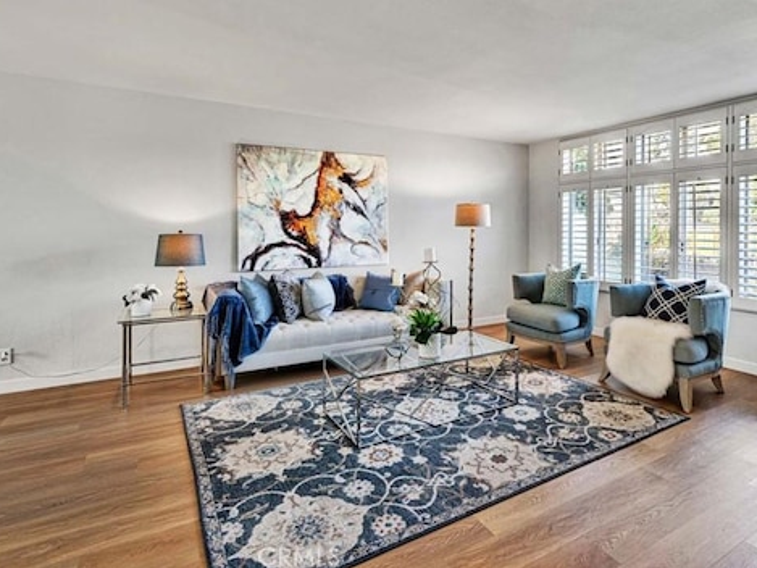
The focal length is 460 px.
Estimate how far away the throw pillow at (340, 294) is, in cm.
473.0
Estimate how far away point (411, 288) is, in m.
4.902
